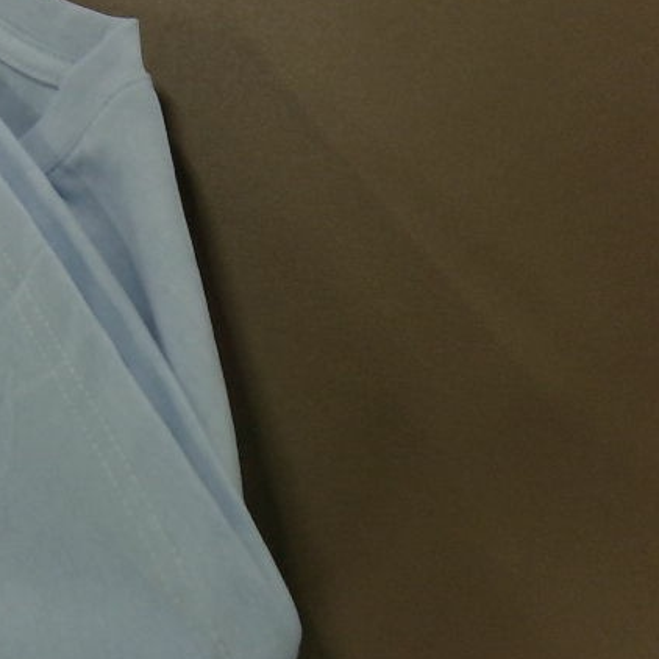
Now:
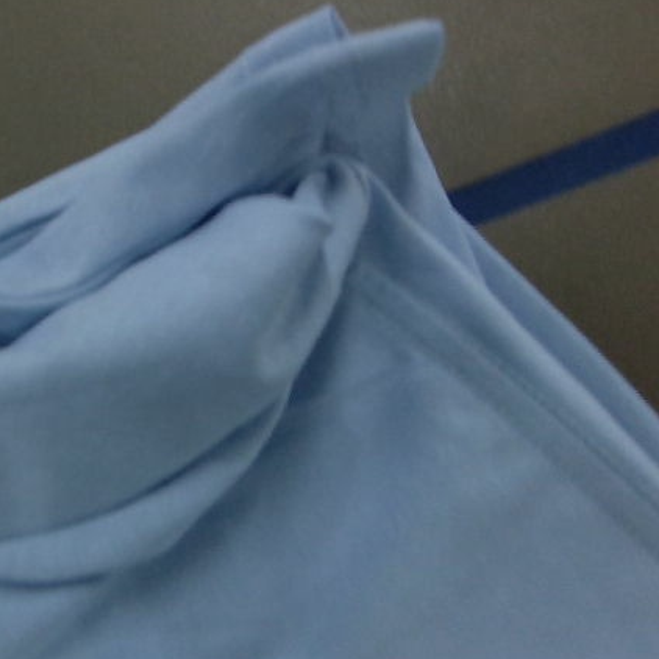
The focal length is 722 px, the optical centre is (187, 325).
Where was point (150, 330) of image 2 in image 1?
out of view
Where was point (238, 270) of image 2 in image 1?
out of view
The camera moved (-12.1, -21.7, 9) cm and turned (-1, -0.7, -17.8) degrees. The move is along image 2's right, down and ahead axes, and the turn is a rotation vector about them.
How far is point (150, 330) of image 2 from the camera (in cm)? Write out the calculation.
In image 1: out of view, so can't triangulate
Depth ≈ 16.5 cm
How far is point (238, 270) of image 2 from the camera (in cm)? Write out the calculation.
In image 1: out of view, so can't triangulate
Depth ≈ 16.6 cm
